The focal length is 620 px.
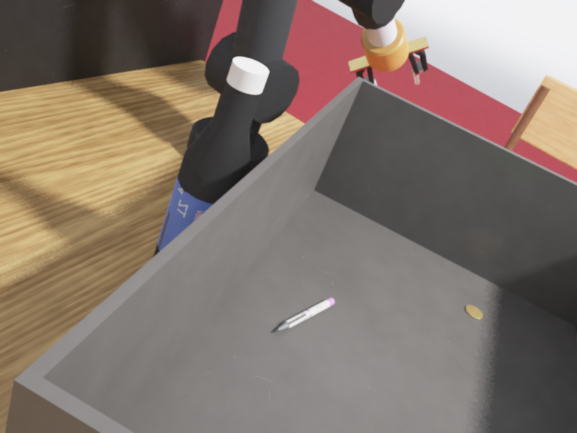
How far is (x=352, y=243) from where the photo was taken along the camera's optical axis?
2.529 ft

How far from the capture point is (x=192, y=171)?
1.690ft

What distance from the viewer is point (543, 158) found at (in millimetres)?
4013

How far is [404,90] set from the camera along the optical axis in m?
4.152

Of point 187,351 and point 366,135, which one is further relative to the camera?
point 366,135

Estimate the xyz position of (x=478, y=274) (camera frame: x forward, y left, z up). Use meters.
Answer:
(0.816, -0.251, -0.077)

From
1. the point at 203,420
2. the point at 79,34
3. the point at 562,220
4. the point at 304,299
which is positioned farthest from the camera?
the point at 79,34

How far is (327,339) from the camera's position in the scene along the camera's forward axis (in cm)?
61.0

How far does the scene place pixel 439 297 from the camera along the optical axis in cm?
74.1

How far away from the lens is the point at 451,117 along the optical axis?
4.026 meters

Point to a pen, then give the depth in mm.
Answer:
(306,315), 616 mm

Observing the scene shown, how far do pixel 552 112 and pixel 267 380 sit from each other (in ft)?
5.302

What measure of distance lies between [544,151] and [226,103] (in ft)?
5.399

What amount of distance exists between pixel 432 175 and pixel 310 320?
27.5cm

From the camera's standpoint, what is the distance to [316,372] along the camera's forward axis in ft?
1.863

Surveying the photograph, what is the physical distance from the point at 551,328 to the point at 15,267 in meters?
0.622

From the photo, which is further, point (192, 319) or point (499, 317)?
point (499, 317)

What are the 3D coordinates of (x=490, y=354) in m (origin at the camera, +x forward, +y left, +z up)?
(0.684, -0.223, -0.153)
